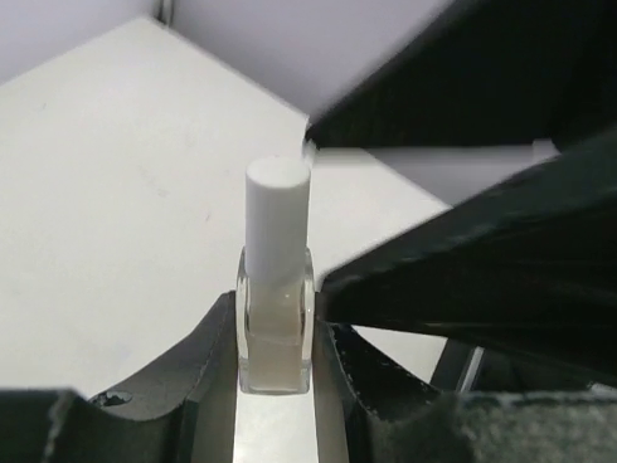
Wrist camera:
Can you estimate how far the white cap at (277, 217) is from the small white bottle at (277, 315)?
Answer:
Around 27 mm.
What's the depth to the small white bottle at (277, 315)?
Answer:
Around 127 mm.
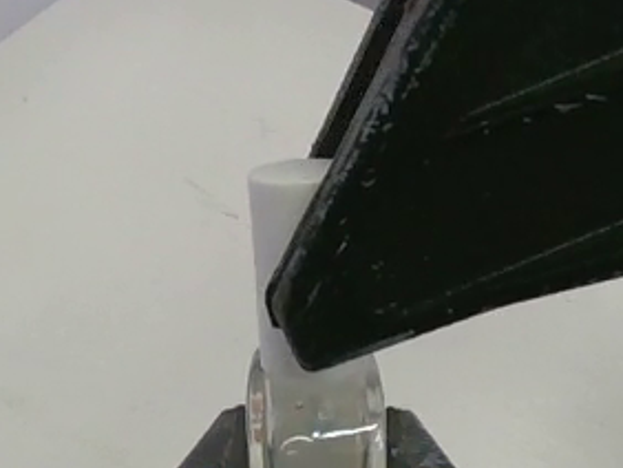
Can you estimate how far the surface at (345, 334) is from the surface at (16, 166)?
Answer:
Around 639 mm.
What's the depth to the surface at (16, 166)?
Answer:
Around 705 mm.
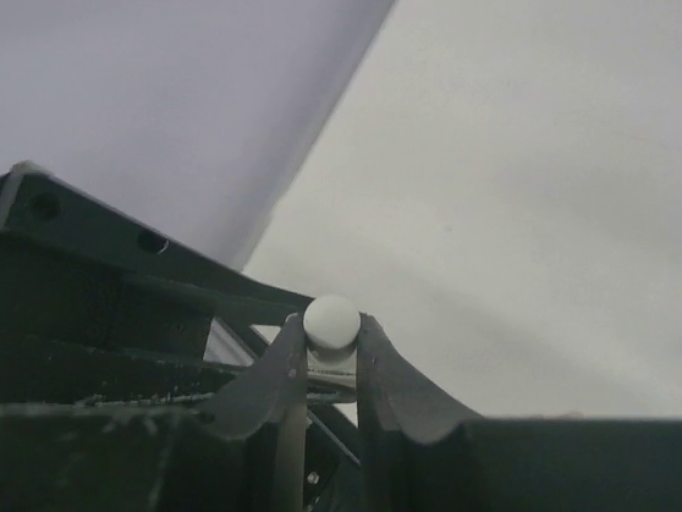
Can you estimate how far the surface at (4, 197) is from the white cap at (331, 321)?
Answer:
Around 103 mm.
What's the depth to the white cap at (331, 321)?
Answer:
Around 131 mm.
